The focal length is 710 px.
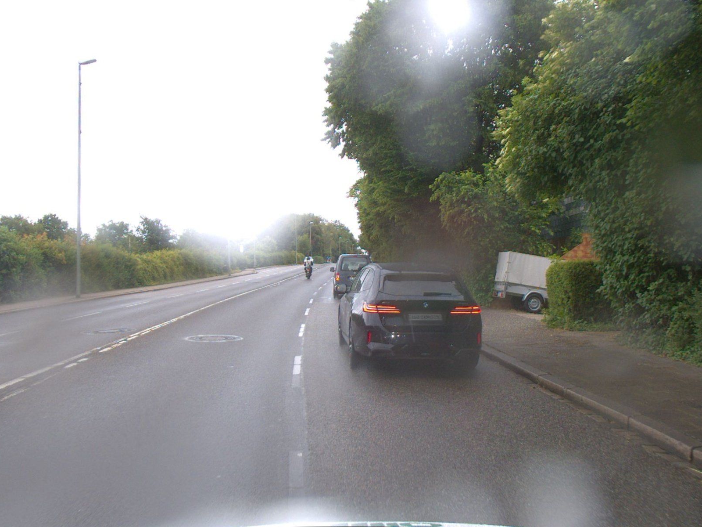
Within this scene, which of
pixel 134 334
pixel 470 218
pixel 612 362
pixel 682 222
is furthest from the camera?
pixel 470 218

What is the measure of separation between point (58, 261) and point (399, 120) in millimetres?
17151

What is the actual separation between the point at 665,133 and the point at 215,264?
61877 mm

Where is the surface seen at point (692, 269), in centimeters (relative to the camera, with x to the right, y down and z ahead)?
(525, 10, 1090)

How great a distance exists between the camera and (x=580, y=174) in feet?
38.7

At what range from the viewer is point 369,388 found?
29.4 feet

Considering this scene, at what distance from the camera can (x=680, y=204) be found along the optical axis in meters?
9.53

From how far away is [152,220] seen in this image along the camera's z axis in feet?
214

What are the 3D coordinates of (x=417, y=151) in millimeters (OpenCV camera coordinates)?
(2750, -4392, 29053)

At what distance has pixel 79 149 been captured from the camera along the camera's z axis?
31.8 meters

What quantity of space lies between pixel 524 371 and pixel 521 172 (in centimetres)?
504

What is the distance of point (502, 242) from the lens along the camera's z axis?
73.0ft

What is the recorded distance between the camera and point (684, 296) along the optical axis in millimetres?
10528

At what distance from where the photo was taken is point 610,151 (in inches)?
427

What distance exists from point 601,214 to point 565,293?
3780 millimetres

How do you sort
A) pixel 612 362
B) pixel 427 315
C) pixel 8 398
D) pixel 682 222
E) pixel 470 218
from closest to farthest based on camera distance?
pixel 8 398, pixel 427 315, pixel 612 362, pixel 682 222, pixel 470 218

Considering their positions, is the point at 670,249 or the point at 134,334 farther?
the point at 134,334

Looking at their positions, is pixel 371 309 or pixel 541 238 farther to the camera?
pixel 541 238

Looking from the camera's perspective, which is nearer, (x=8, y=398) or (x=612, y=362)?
(x=8, y=398)

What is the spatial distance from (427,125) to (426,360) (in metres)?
23.0

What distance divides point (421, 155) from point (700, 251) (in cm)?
1724

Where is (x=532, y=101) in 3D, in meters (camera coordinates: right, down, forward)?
(3.14, -2.68, 12.26)

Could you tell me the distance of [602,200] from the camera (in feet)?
37.8
